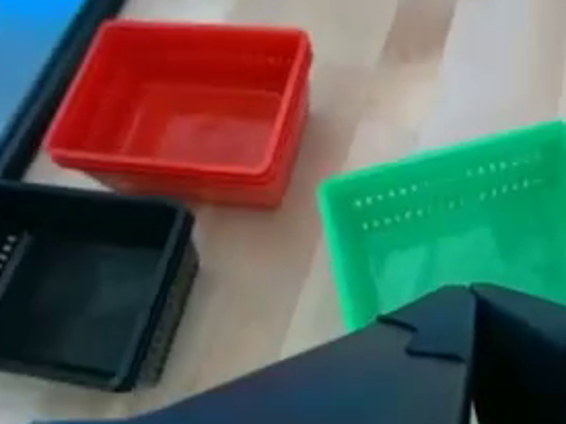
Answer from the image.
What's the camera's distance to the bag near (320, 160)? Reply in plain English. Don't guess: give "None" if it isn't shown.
None
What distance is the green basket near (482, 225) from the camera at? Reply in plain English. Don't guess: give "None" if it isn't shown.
Maybe 389 millimeters.
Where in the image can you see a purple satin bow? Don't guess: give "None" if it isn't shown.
None
